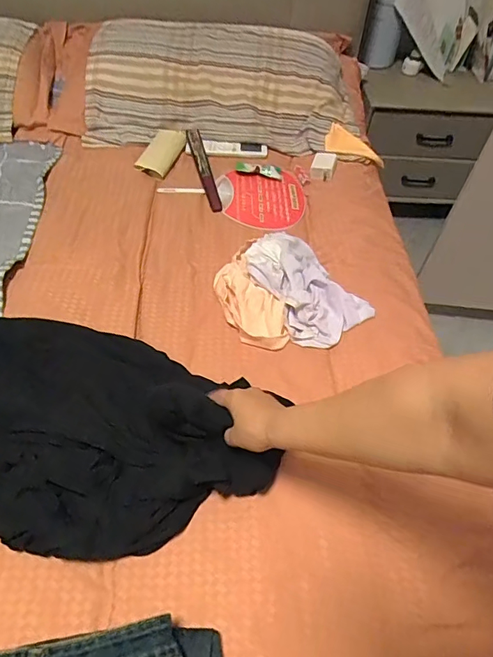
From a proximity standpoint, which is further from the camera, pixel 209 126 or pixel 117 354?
pixel 209 126

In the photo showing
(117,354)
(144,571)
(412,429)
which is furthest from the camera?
(117,354)

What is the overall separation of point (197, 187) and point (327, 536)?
770 mm

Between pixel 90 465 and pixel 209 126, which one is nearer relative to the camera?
pixel 90 465

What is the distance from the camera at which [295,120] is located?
115.6 centimetres

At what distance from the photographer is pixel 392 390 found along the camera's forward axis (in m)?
0.369

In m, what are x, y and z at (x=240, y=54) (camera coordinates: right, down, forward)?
(-0.016, -0.729, 1.210)

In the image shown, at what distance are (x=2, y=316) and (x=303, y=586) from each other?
23.97 inches

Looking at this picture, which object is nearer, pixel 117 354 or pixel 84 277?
pixel 117 354

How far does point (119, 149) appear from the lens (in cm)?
112.5

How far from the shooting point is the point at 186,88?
3.768 ft

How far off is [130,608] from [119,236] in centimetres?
65.5

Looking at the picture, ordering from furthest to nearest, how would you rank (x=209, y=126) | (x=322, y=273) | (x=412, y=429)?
(x=209, y=126) > (x=322, y=273) > (x=412, y=429)

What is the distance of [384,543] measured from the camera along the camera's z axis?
1.893 feet

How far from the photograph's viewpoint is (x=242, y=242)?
3.013 ft

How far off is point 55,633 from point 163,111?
1113mm

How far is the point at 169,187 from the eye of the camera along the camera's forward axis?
102.9 centimetres

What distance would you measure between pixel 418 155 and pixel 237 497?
1438 mm

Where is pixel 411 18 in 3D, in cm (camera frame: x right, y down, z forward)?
(56.0, -105.3, 154.4)

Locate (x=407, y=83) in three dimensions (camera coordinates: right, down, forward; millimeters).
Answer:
(572, -869, 1615)

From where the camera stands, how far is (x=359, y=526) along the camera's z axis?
0.589m

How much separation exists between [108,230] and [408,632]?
826 mm

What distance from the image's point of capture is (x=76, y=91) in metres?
1.233
